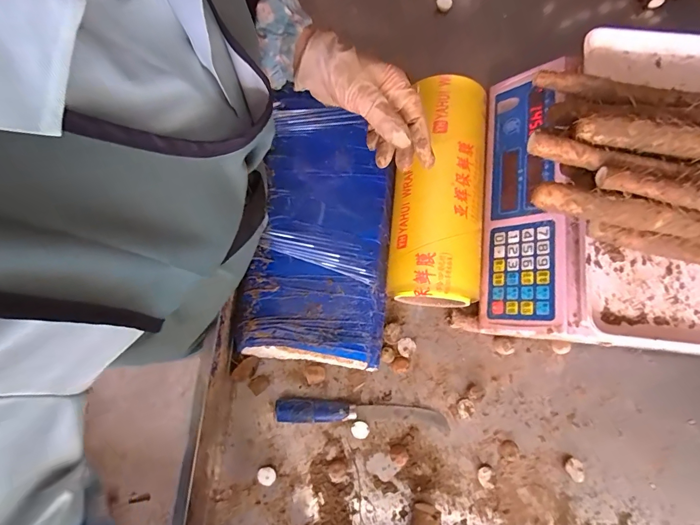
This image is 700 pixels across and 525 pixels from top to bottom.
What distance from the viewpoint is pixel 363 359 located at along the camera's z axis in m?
0.444

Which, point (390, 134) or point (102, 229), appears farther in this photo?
point (390, 134)

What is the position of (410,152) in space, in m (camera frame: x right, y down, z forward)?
(0.062, -0.113, 0.408)

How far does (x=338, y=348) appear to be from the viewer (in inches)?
17.44

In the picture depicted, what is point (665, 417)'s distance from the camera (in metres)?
0.473

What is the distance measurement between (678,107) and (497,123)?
0.192 meters

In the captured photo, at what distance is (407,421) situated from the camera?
1.558 feet

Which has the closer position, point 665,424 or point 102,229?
point 102,229

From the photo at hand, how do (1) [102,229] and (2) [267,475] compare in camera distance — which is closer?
(1) [102,229]

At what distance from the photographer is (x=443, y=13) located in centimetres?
59.7

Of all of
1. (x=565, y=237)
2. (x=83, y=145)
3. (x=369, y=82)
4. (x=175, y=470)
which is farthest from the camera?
(x=175, y=470)

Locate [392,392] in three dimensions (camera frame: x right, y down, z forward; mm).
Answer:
(52, 159, 484)

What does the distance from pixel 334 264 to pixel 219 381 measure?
185mm

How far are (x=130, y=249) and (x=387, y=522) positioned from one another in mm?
427

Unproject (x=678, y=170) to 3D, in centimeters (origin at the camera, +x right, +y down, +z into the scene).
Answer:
(28.9, -8.1, 34.7)

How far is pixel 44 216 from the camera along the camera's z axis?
0.495ft

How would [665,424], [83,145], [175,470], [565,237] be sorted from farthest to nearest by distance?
[175,470]
[665,424]
[565,237]
[83,145]

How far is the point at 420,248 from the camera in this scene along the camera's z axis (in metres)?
0.427

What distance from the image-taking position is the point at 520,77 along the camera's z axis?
1.642 ft

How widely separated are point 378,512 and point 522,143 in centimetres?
46.9

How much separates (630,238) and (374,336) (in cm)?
26.8

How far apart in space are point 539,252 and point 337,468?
33.7 cm

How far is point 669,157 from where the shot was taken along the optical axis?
355 millimetres
